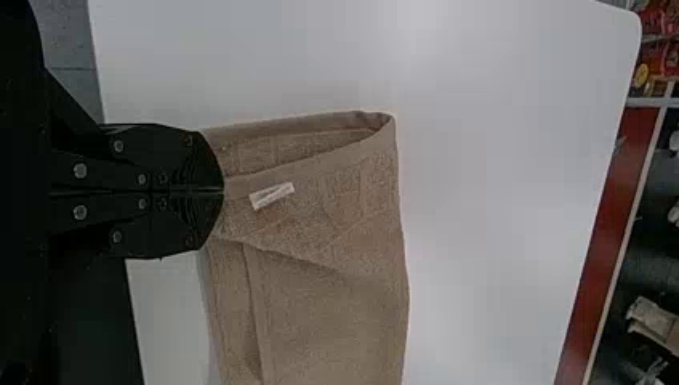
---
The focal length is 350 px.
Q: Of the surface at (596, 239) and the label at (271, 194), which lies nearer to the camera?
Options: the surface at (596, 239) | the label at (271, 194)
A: the label at (271, 194)
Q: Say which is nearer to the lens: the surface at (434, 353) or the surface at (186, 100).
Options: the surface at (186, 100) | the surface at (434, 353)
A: the surface at (186, 100)
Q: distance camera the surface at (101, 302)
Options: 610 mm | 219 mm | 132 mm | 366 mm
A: 219 mm
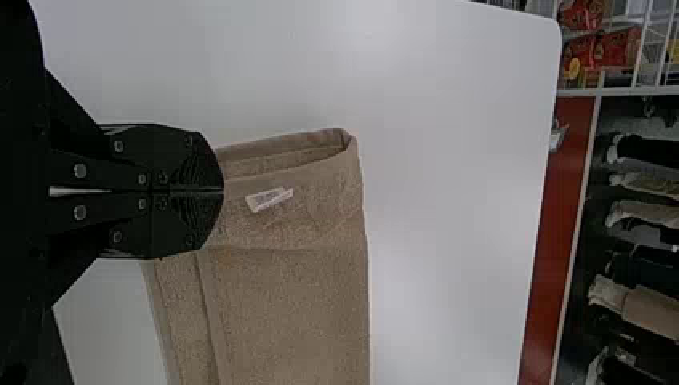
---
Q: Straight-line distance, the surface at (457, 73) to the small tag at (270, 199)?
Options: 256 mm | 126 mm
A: 256 mm
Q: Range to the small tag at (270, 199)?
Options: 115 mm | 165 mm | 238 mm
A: 238 mm
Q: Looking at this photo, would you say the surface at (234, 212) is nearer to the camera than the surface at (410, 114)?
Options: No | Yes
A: Yes
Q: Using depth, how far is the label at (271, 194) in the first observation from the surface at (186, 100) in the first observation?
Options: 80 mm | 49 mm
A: 80 mm
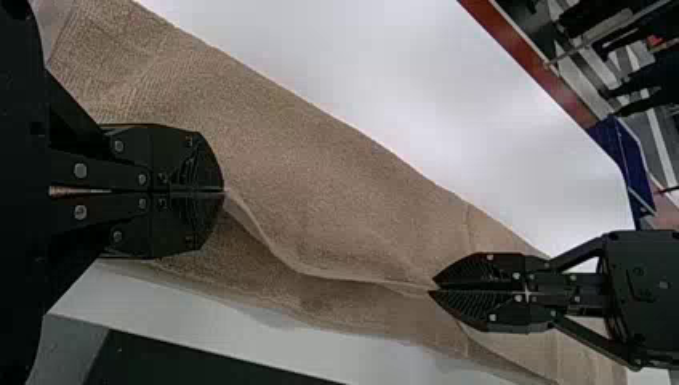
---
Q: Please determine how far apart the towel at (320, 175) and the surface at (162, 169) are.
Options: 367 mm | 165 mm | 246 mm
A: 165 mm
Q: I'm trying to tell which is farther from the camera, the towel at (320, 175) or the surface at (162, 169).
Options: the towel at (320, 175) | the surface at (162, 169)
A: the towel at (320, 175)
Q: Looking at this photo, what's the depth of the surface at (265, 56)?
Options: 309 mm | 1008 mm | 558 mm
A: 309 mm
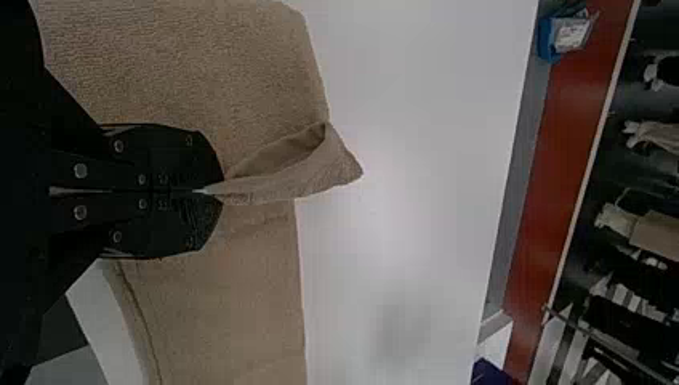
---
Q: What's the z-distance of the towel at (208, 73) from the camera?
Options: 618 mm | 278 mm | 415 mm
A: 278 mm
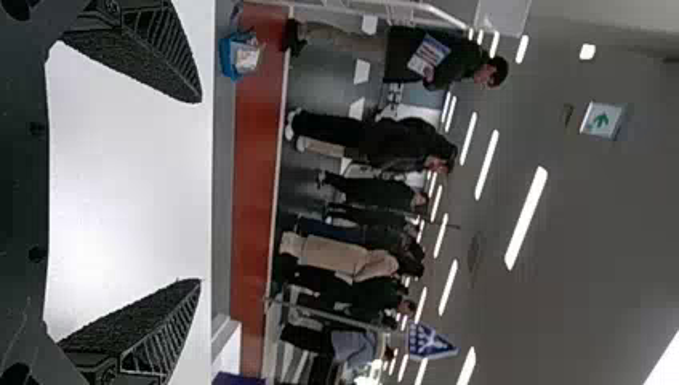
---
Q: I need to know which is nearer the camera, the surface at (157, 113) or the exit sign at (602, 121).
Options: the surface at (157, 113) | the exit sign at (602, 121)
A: the surface at (157, 113)
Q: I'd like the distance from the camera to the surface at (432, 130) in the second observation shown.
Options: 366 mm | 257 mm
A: 366 mm
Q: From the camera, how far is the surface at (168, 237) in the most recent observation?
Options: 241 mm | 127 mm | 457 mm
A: 457 mm
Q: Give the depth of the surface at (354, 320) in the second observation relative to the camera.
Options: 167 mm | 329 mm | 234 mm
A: 329 mm
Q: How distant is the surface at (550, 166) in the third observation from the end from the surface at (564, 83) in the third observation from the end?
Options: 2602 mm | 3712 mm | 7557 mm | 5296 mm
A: 3712 mm
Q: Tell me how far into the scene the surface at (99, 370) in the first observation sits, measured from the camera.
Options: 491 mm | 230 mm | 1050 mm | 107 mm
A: 230 mm
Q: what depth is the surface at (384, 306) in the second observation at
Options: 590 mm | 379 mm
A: 379 mm
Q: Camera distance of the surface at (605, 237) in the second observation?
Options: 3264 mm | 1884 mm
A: 3264 mm
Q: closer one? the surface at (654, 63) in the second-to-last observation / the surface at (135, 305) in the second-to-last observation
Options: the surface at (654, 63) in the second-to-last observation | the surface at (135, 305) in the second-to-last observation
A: the surface at (135, 305) in the second-to-last observation
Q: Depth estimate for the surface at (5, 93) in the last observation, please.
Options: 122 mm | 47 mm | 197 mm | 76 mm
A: 76 mm
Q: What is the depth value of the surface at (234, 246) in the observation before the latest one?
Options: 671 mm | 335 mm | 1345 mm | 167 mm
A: 335 mm
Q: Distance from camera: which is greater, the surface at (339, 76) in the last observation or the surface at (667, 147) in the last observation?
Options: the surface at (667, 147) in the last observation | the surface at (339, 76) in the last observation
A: the surface at (339, 76) in the last observation
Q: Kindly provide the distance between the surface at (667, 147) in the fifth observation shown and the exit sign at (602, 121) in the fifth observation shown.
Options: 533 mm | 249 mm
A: 533 mm
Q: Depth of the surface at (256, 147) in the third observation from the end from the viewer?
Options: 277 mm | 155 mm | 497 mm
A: 277 mm
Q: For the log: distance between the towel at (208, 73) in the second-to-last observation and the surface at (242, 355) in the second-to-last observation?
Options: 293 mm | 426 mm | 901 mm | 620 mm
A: 293 mm
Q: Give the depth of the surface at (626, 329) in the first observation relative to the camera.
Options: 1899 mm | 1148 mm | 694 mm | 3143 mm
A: 3143 mm
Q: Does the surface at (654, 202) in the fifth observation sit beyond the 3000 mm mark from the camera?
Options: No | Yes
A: No
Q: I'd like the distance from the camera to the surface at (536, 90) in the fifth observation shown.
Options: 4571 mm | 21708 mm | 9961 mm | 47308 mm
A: 4571 mm
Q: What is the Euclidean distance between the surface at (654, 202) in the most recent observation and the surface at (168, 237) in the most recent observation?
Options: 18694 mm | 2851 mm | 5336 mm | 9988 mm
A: 2851 mm
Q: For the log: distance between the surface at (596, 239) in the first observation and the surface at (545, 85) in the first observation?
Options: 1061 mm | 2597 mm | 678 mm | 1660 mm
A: 2597 mm
